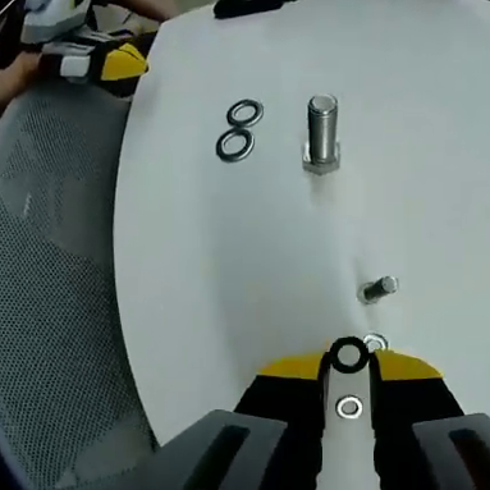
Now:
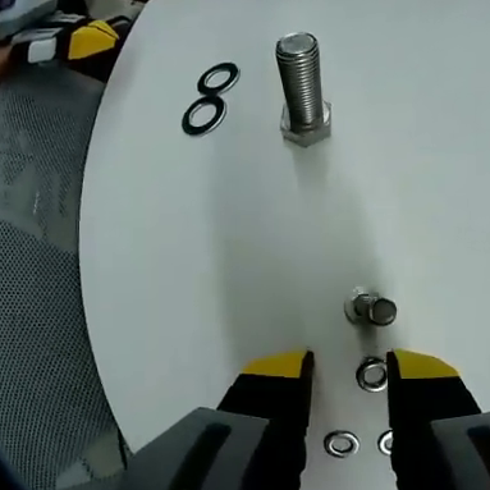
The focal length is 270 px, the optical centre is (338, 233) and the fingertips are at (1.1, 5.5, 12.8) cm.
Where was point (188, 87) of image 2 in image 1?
[217, 118]
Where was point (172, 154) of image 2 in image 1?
[207, 177]
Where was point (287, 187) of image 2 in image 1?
[307, 206]
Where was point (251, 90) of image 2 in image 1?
[274, 125]
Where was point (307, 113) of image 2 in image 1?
[324, 151]
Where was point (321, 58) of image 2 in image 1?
[338, 111]
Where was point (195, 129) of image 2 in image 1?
[227, 156]
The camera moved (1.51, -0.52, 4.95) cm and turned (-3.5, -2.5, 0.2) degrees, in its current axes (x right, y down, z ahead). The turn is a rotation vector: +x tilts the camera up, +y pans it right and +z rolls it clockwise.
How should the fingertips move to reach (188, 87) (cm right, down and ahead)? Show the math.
Same point in image 1: (217, 118)
Lens distortion: too large to triangulate
Depth by eye ~ 17.2 cm
Right of the camera ~ -12.2 cm
Down from the camera ~ -11.9 cm
Offset = (right, down, depth) - fingertips = (-12.2, -11.9, 17.2) - (1.1, 5.5, 12.8) = (-13.3, -17.4, 4.4) cm
If I closed now, would that point be between the fingertips? no
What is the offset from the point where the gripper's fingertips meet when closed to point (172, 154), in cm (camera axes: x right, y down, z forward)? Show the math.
Same point in image 1: (207, 177)
Lens distortion: too large to triangulate
Depth by eye ~ 15.8 cm
Right of the camera ~ -11.7 cm
Down from the camera ~ -5.6 cm
Offset = (right, down, depth) - fingertips = (-11.7, -5.6, 15.8) - (1.1, 5.5, 12.8) = (-12.8, -11.1, 3.0) cm
If I closed now, would that point be between the fingertips? no
